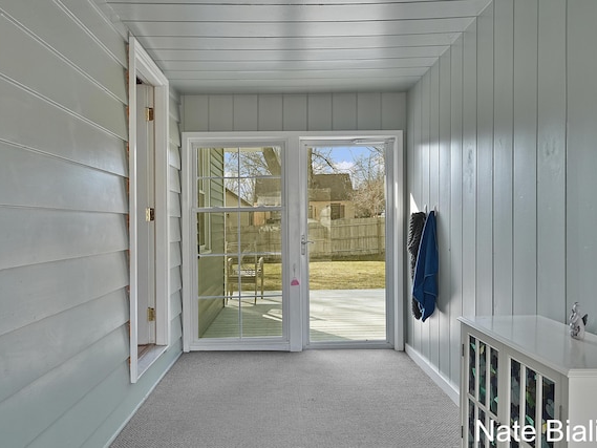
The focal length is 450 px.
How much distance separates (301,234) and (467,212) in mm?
1796

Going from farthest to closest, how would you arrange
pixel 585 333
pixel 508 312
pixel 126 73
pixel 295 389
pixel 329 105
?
1. pixel 329 105
2. pixel 295 389
3. pixel 126 73
4. pixel 508 312
5. pixel 585 333

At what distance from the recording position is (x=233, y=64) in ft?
10.7

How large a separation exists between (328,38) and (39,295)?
2.17 m

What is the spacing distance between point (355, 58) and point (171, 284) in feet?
7.47

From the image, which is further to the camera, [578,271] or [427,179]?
[427,179]

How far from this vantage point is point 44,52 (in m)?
1.71

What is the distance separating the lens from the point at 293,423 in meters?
2.60

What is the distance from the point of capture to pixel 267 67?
3.35 metres

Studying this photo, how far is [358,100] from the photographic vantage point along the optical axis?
410 centimetres

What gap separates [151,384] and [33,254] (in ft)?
5.92

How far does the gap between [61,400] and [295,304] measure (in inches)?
98.0

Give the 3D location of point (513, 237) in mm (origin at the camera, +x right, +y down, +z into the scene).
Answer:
(1033, 65, 2159)

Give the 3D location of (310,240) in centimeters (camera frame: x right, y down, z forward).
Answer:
(11, 16, 425)

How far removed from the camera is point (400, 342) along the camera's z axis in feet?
13.6

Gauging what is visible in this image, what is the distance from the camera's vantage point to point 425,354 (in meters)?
3.54

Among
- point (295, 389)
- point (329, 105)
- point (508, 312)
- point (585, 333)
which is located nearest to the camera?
point (585, 333)

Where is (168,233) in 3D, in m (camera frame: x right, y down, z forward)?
(-1.02, 0.07, 3.47)

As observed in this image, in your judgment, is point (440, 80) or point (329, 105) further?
point (329, 105)

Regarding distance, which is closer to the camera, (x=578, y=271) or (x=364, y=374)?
(x=578, y=271)

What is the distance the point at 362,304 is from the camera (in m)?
4.30

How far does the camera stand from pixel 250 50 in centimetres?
300

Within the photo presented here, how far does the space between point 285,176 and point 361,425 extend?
230 centimetres
